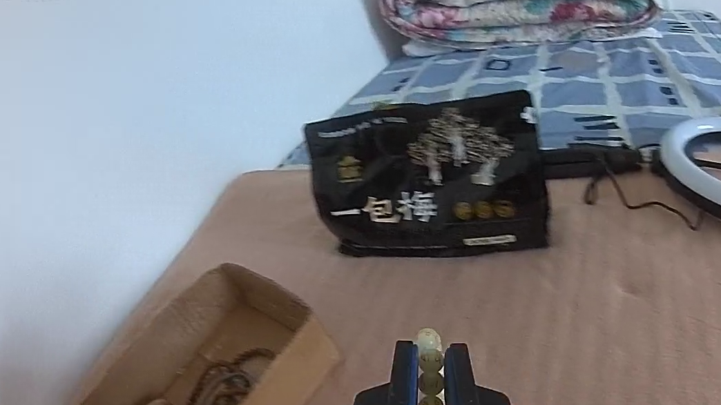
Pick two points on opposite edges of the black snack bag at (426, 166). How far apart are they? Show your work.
Actual span ≈ 15.3 cm
Opposite edges: (419, 104), (437, 256)
Apparent span = √((437 − 419)² + (256 − 104)²) = 153 px
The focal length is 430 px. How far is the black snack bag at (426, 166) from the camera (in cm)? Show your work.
Distance from the camera = focal length × actual span ÷ apparent span = 430 × 15.3 ÷ 153 = 43.0 cm
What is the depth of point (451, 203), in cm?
40.5
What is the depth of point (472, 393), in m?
0.095
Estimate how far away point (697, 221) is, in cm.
37.3
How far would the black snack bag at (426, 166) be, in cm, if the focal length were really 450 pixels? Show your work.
Distance from the camera = focal length × actual span ÷ apparent span = 450 × 15.3 ÷ 153 = 45.0 cm
